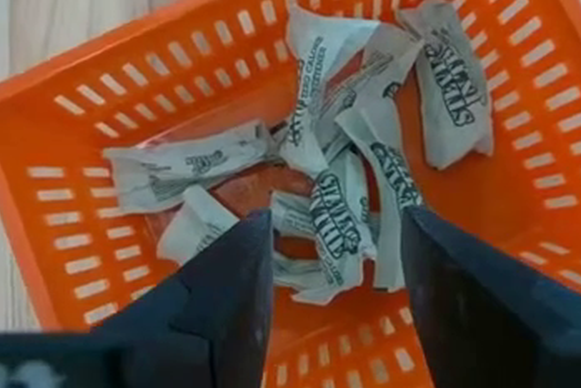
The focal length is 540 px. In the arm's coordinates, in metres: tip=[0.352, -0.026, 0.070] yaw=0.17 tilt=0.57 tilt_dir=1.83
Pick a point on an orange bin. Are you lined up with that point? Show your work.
Orange bin: pixel (540, 100)
Going straight down, the gripper lands at: (339, 241)
Error right in the picture ≈ 0.058 m
Error up in the picture ≈ 0.039 m
Picture right, in the arm's axes = (cos(yaw), sin(yaw)) = (cos(0.17), sin(0.17)) = (0.986, 0.169)
Picture up, in the arm's axes = (-sin(yaw), cos(yaw)) = (-0.169, 0.986)
Move = error right · picture right + error up · picture up = 0.058 · (0.986, 0.169) + 0.039 · (-0.169, 0.986) = (0.051, 0.048) m
Goal = tip + move = (0.352, -0.026) + (0.051, 0.048) = (0.403, 0.022) m
Length of the move = √(0.051² + 0.048²) = 0.070 m
Lined up (within 0.02 m)? 0.070 ≥ 0.02, so no
